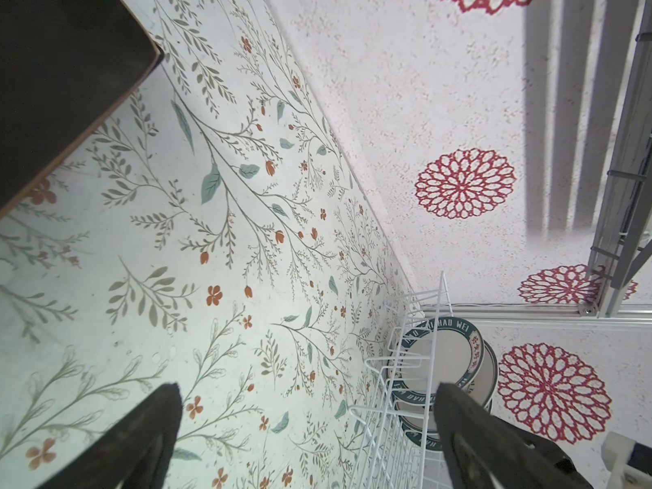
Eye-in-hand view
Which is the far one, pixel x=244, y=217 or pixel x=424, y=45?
It's pixel x=424, y=45.
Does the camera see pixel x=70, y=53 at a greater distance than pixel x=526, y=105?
no
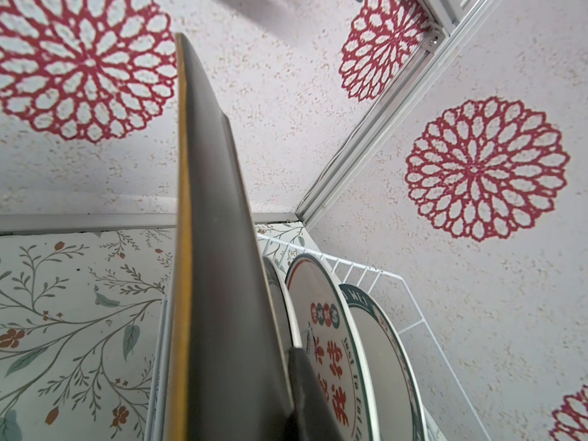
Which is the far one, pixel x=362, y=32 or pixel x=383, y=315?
It's pixel x=362, y=32.
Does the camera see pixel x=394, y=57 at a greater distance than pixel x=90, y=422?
yes
